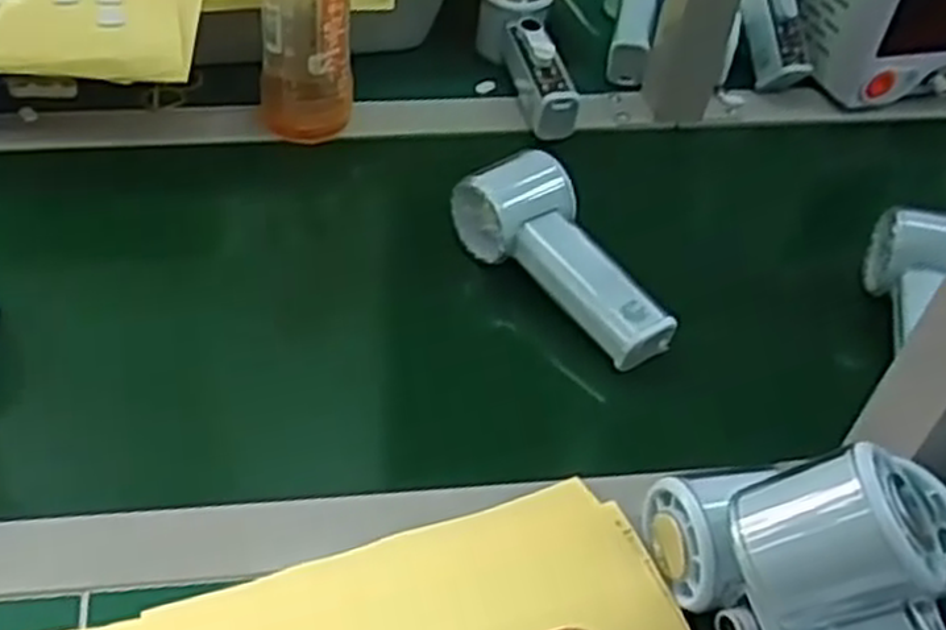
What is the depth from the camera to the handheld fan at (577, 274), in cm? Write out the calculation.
Opposite edges: (485, 168), (632, 369)
Real size parallel to the image plane ≈ 14.7 cm
Size in the image = √((632 - 485)² + (369 - 168)²) = 249 px
Focal length ≈ 980 px
Distance = focal length × real size / size in the image = 980 × 14.7 / 249 = 57.9 cm
